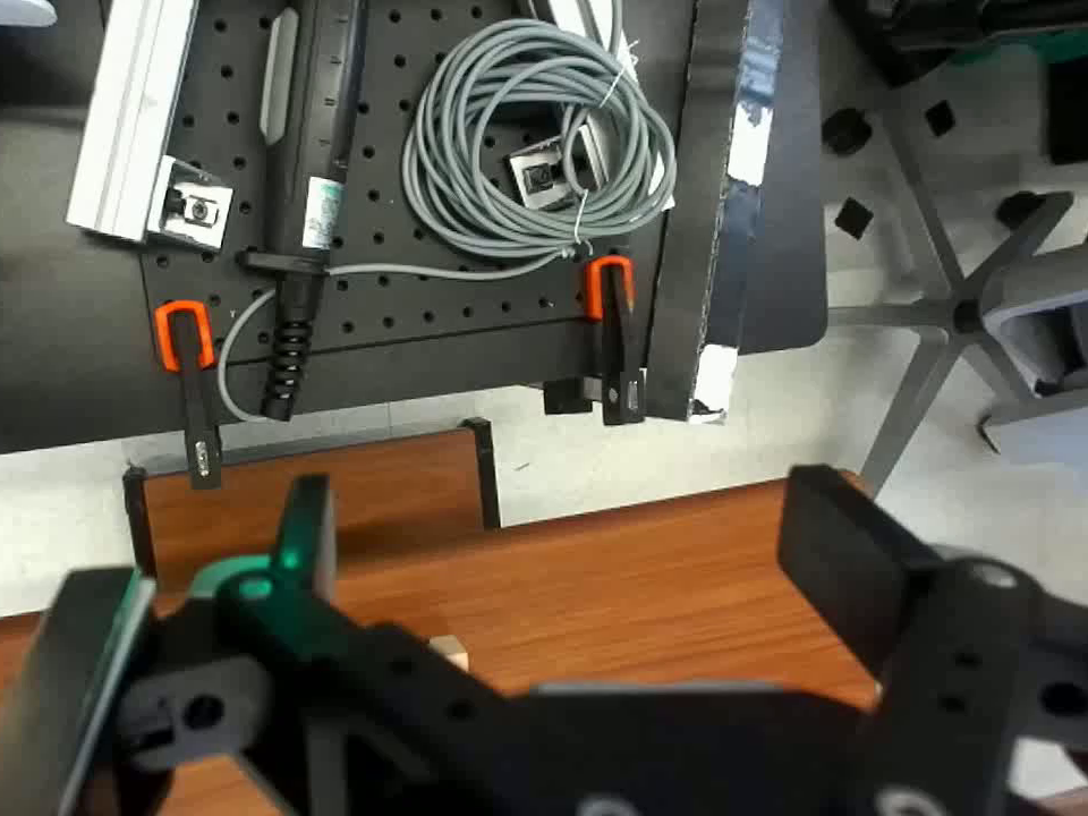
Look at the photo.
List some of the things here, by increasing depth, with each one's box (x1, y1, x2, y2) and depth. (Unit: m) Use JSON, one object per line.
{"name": "black handheld tool", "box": [241, 0, 368, 420], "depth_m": 0.441}
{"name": "metal bracket", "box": [147, 155, 233, 250], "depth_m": 0.461}
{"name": "black perforated board", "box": [143, 0, 687, 362], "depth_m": 0.464}
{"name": "orange black clamp", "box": [154, 300, 222, 490], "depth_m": 0.476}
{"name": "coiled gray cable", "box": [218, 2, 677, 422], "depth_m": 0.480}
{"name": "red clamp", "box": [585, 255, 636, 323], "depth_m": 0.527}
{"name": "orange black clamp", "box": [584, 255, 645, 426], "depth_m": 0.527}
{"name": "black metal bar", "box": [122, 466, 156, 578], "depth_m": 1.185}
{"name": "gray office chair", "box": [830, 110, 1073, 491], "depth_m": 1.239}
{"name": "black metal bar", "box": [461, 417, 502, 529], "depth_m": 1.256}

